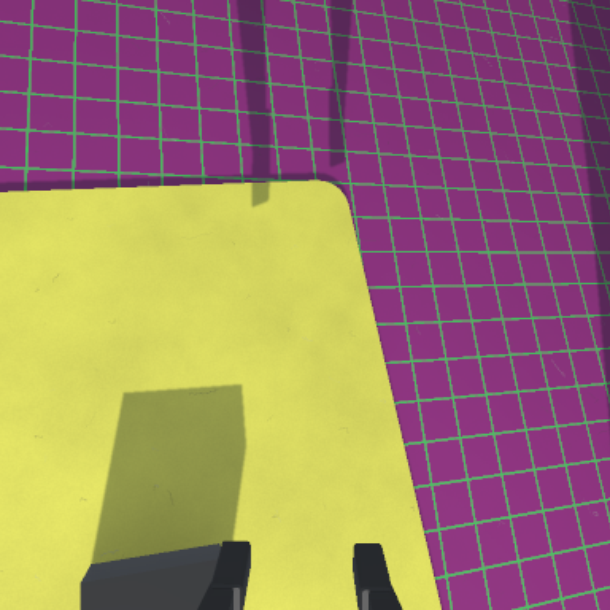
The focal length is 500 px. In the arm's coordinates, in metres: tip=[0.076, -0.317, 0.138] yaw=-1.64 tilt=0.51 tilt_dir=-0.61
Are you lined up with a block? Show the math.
Block: pixel (151, 580)
Where the gripper would land: (254, 523)
Error right in the image ≈ -0.037 m
Error up in the image ≈ -0.013 m
Image right, in the arm's axes = (cos(yaw), sin(yaw)) = (cos(-1.64), sin(-1.64)) = (-0.069, -0.998)
Image up, in the arm's axes = (-sin(yaw), cos(yaw)) = (0.998, -0.069)
Move = error right × image right + error up × image up = -0.037 × (-0.069, -0.998) + (-0.013) × (0.998, -0.069) = (-0.010, 0.038) m
New position = tip + move = (0.076, -0.317) + (-0.010, 0.038) = (0.066, -0.279) m
Distance to move = √((-0.010)² + 0.038²) = 0.039 m
Lined up (within 0.02 m)? 0.039 ≥ 0.02, so no
